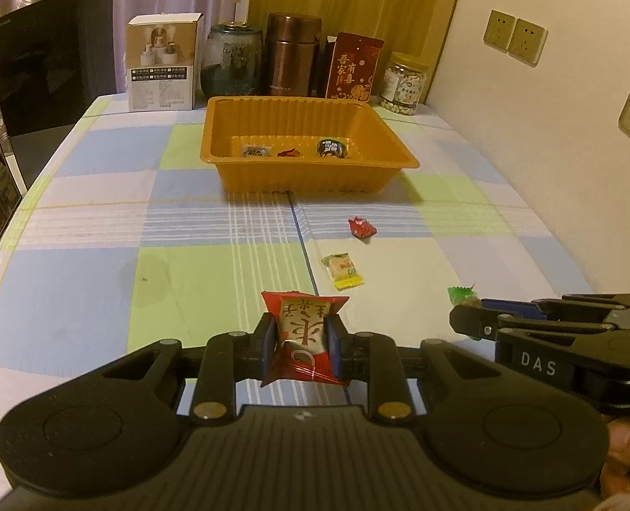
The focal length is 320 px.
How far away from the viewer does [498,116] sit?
553 millimetres

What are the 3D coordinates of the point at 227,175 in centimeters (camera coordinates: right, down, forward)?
(-10.2, -9.3, 35.0)

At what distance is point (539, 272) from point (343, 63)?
53.7 centimetres

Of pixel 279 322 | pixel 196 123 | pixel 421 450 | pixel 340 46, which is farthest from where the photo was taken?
pixel 340 46

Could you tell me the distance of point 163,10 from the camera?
97.4cm

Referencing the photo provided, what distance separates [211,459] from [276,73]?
2.135 feet

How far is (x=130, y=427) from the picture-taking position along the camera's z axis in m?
0.049

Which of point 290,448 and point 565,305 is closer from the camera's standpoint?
point 290,448

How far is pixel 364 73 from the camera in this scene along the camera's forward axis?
0.593 meters

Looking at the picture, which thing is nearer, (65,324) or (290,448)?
(290,448)

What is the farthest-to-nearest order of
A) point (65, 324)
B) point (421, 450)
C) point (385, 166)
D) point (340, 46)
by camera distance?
point (340, 46) > point (385, 166) > point (65, 324) > point (421, 450)

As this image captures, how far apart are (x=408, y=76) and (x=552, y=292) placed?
21.33 inches

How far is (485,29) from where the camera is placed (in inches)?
19.80

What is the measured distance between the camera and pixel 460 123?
672 mm

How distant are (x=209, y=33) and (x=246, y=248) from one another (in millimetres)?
456

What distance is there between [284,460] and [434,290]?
31.1cm

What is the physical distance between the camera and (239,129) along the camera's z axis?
0.474 meters

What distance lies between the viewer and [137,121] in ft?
1.535

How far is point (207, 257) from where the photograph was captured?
1.003ft

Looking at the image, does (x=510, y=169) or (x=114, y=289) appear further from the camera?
(x=510, y=169)

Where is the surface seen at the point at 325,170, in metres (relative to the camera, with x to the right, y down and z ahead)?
(0.013, -0.102, 0.367)

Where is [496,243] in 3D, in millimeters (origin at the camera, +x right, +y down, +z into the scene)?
(265, -16, 407)

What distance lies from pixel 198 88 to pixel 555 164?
72.7 cm
